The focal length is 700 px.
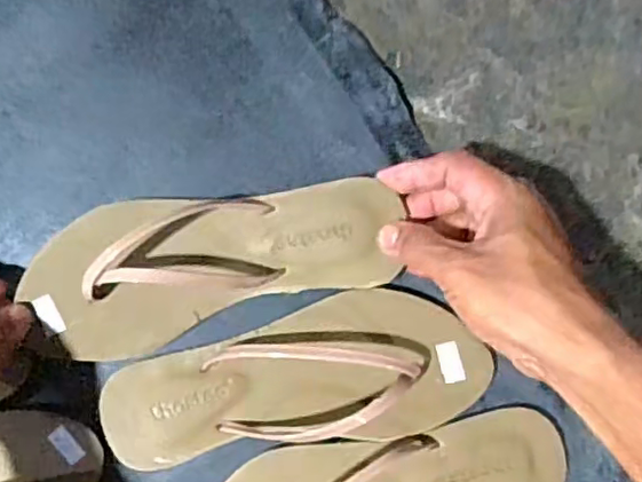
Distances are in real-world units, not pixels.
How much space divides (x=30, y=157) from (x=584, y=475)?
15.86 inches

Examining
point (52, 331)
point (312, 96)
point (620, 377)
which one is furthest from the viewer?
point (312, 96)

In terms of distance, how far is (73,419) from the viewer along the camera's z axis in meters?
0.41

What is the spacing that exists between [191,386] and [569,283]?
0.22m

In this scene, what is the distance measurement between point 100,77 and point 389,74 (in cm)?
18.2

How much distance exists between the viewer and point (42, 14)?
437 millimetres

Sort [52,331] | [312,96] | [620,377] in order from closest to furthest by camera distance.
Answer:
[620,377] → [52,331] → [312,96]

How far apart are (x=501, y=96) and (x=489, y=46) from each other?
3.3 centimetres

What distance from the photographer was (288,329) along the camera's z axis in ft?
1.42

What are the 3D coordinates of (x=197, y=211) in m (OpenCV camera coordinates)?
(-0.078, -0.018, 0.423)

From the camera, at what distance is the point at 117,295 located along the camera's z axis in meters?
0.42

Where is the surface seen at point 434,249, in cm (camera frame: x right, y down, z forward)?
(5.9, 0.6, 39.4)

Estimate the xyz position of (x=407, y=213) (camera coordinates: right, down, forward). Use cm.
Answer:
(4.9, -1.5, 43.5)

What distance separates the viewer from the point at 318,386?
421 millimetres

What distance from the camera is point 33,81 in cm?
43.5

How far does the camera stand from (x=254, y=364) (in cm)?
42.3

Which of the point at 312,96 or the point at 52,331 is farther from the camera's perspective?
the point at 312,96

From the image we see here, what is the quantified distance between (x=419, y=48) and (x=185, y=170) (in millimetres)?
166

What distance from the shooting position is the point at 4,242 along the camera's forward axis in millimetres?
424

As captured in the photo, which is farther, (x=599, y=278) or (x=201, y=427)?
(x=599, y=278)

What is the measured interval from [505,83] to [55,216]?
0.30 m

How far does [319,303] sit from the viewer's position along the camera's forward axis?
1.434 feet

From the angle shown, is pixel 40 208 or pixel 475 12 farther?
pixel 475 12
